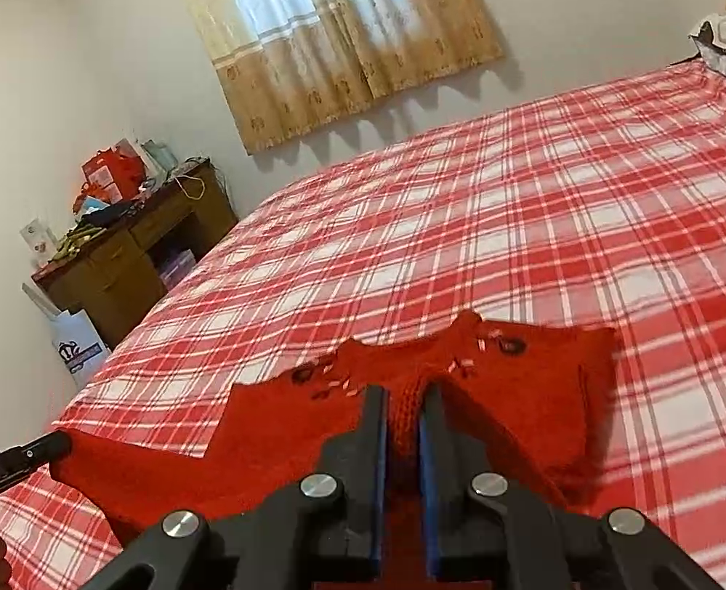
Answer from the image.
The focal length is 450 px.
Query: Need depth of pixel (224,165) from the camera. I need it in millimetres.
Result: roughly 2568 mm
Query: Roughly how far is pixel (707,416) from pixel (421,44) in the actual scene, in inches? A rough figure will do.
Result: roughly 81 in
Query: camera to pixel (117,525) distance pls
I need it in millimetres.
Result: roughly 209 mm
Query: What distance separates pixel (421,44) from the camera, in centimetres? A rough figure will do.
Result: roughly 186 cm
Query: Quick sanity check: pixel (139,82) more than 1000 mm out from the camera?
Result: yes
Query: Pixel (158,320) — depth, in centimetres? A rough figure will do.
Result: roughly 91 cm
